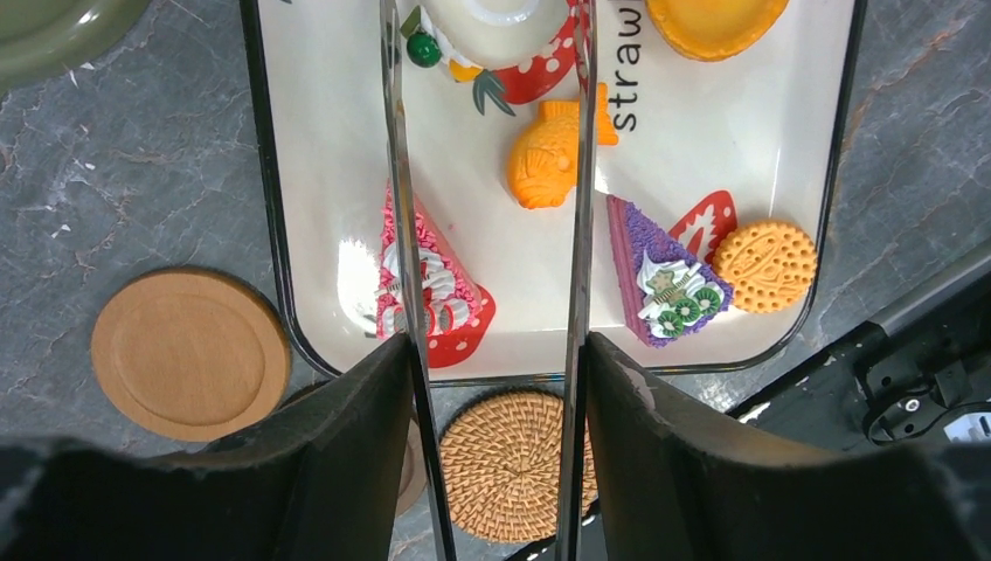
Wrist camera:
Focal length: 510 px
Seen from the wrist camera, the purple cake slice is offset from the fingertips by 79mm to the right.
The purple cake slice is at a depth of 224mm.
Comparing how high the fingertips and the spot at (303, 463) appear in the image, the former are higher.
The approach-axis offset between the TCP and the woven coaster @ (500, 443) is 26mm.
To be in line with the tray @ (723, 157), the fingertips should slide 111mm to the right.
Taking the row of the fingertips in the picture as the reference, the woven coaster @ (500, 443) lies below it.
